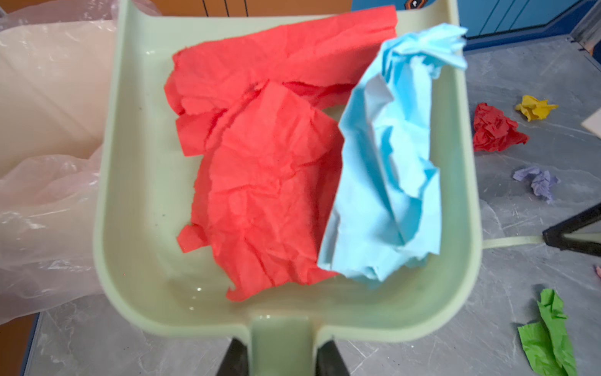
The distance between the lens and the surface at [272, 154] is 8.8 cm.
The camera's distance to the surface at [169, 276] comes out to 9.7 cm.
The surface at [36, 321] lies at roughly 37.0 cm from the camera.
